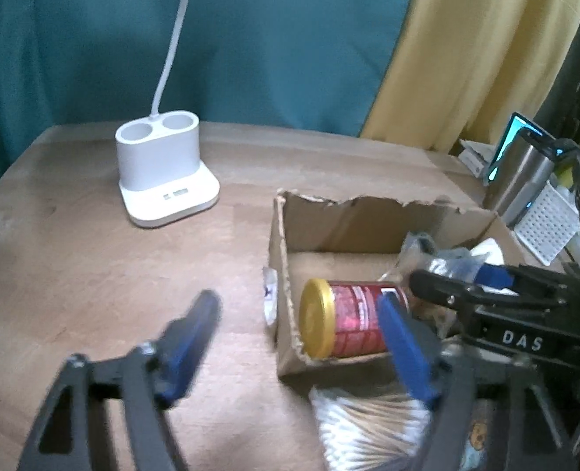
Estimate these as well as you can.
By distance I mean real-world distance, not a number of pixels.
Length of the straight line joining pixel (446, 149) and pixel (331, 174)? No need to be exact. 0.34 m
How far does pixel (471, 219) lie from the point of view of this shot? No need to be exact. 0.24 m
Report the depth value at pixel (446, 149). No need to be exact. 0.50 m
How far off is pixel (380, 149) from whoever took this picture? No need to be exact. 0.44 m
Tell me the distance between the camera and pixel (374, 167). No need to be exact. 0.39 m
Judging from the image, how far is pixel (253, 173) from pixel (471, 219)? No need to be exact. 0.26 m
Find the depth of pixel (253, 173). No need to be exact. 0.32 m
Any idea how far pixel (374, 167) is from pixel (380, 149)? No need to be exact. 0.08 m
